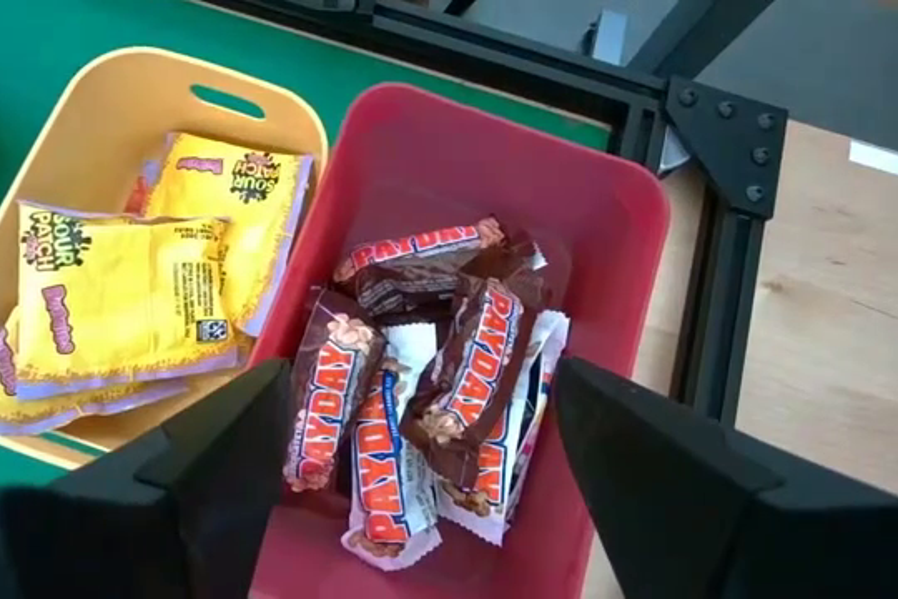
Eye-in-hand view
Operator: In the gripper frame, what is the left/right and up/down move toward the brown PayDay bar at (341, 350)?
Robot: 2 centimeters left / 4 centimeters down
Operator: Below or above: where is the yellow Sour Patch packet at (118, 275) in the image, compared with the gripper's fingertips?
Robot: Above
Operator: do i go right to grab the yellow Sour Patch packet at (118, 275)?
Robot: No
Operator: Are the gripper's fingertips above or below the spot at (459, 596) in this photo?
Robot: Above
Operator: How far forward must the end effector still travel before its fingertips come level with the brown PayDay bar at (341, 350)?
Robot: Approx. 9 centimeters
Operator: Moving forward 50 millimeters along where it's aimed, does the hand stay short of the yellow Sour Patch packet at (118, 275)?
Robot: Yes
